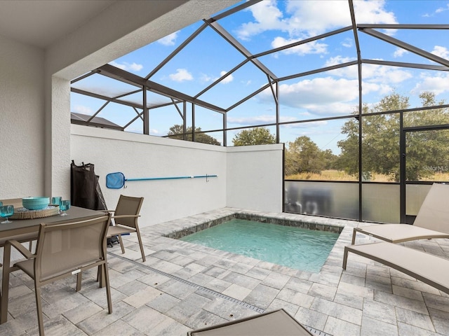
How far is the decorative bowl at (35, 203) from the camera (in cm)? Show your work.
Opposite edges: (22, 203), (49, 203)
Physical span ≈ 27.8 cm
Span in pixels = 49 − 22 = 27 px
Focal length ≈ 220 px
Depth = focal length × physical span ÷ span in pixels = 220 × 27.8 ÷ 27 = 226.5 cm
